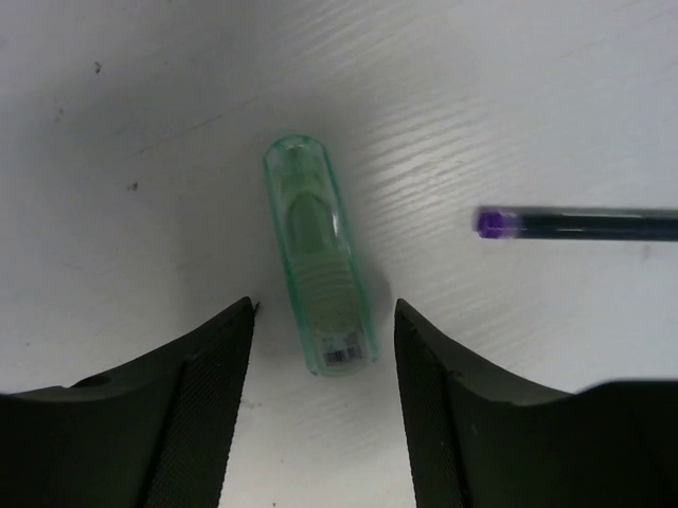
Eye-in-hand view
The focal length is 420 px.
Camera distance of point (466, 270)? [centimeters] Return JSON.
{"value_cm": 15.4}

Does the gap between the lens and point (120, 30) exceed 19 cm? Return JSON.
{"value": false}

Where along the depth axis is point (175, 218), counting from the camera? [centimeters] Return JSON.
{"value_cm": 13.7}

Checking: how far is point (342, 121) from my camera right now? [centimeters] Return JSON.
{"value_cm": 13.1}

